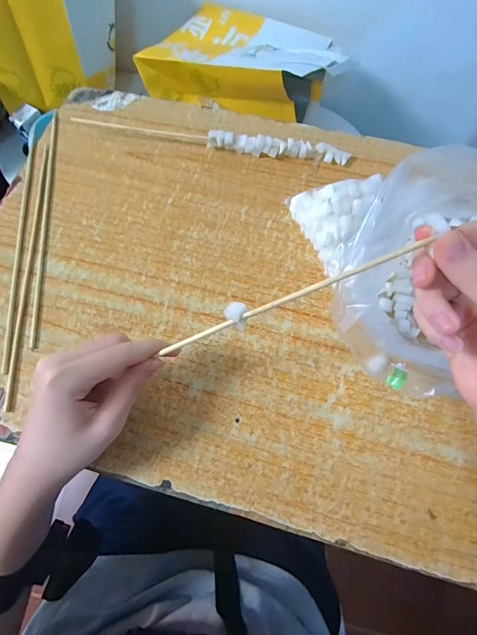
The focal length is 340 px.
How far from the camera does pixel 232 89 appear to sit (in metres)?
0.680

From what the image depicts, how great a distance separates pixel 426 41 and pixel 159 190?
2.791ft

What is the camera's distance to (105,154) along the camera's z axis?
38.1 centimetres

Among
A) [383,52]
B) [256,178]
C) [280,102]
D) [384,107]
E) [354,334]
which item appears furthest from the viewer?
[384,107]

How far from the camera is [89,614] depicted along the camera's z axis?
347mm

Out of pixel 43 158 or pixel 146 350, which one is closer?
pixel 146 350

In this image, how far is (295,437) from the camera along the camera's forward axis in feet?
0.895

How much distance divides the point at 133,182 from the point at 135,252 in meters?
0.089

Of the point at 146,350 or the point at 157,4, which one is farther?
the point at 157,4

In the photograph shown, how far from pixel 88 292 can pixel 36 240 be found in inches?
3.33

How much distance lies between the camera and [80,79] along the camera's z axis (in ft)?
2.522

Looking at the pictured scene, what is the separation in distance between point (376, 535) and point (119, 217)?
0.362m

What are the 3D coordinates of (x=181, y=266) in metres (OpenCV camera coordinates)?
(-0.055, -0.049, 0.328)

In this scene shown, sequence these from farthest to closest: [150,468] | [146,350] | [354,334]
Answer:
[354,334]
[150,468]
[146,350]

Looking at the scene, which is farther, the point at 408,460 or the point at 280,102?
the point at 280,102

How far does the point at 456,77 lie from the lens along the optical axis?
0.813 metres

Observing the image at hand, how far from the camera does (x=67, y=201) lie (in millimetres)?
360

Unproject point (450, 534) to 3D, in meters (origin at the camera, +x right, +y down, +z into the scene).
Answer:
(0.157, 0.160, 0.250)

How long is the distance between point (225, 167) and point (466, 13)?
0.794 m

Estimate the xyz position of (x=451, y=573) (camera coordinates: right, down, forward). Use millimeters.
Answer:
(152, 183, 242)

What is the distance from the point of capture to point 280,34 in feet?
2.502

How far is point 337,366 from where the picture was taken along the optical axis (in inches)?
11.54

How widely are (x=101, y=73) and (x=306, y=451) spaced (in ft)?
3.129
